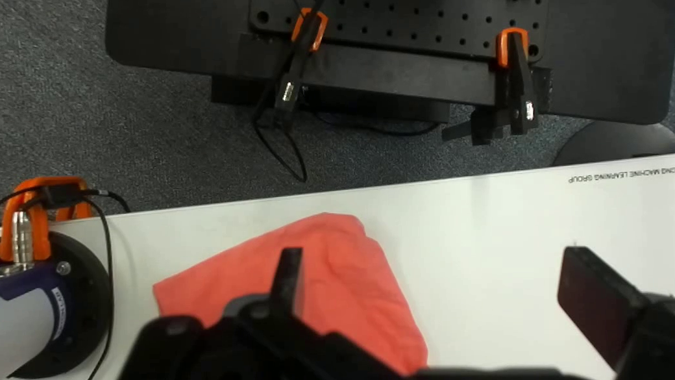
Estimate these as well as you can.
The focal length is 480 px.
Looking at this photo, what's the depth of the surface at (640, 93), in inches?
20.6 in

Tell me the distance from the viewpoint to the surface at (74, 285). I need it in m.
0.498 m

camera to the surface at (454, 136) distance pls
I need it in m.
0.679 m

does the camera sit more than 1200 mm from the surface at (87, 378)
No

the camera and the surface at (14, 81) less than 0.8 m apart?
No

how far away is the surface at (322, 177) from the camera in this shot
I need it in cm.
128.2 cm

